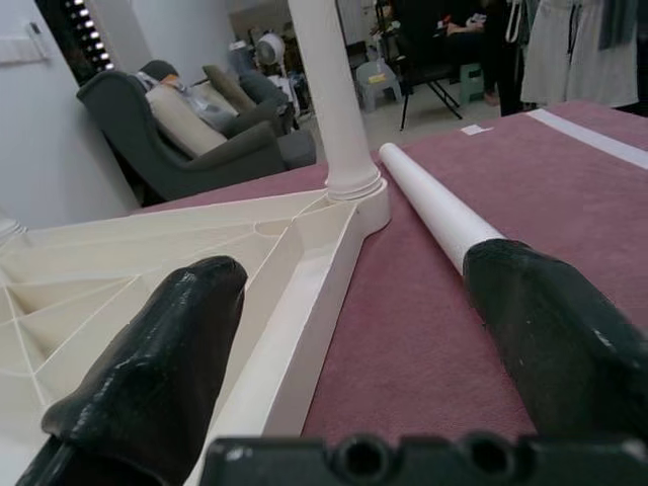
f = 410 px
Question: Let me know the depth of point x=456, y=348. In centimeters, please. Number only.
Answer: 21.7

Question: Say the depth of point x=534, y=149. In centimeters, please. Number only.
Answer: 44.9

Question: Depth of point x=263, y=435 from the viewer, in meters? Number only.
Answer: 0.163

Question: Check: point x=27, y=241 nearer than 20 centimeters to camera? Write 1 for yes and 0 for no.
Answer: 0

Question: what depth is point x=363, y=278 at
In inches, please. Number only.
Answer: 12.1

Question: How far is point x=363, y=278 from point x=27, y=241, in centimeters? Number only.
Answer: 45.2

